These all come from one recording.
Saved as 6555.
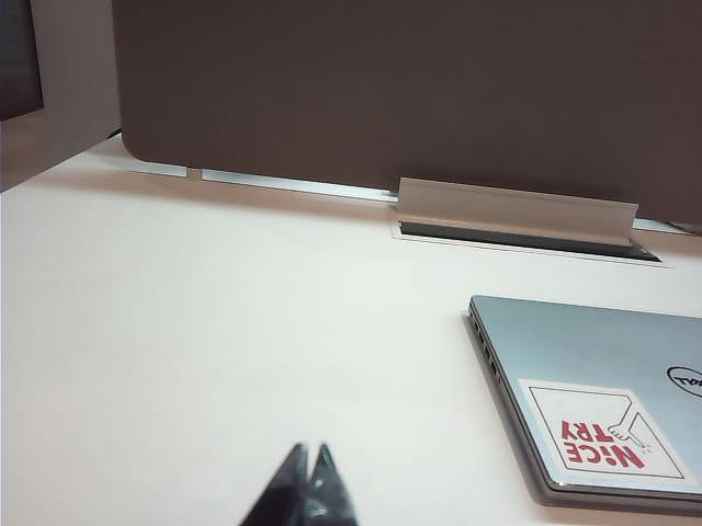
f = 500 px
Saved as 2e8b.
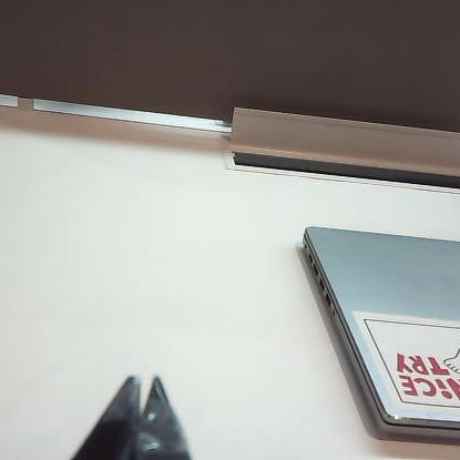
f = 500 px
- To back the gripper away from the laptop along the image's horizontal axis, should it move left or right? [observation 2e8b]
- left
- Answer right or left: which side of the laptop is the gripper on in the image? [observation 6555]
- left
